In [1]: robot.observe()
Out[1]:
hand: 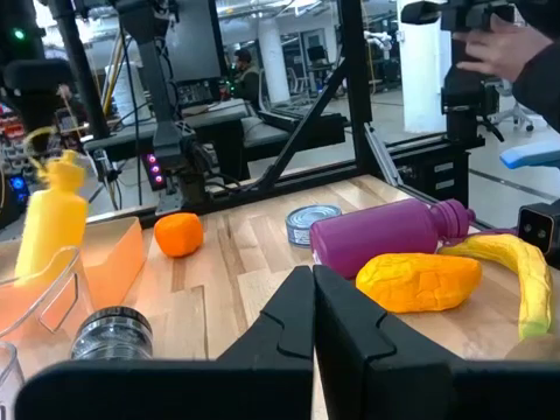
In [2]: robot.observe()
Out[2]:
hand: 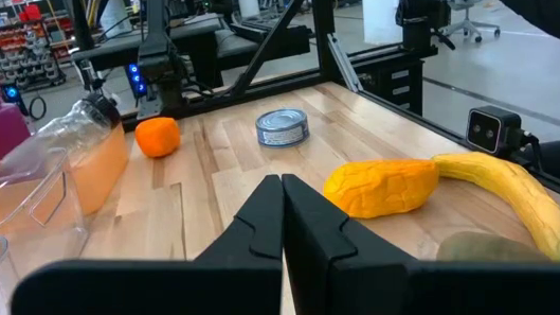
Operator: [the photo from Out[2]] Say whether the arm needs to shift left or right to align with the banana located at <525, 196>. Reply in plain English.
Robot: To bring the tool in line with the banana located at <525, 196>, nudge it right.
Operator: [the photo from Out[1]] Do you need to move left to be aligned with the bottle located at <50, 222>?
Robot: yep
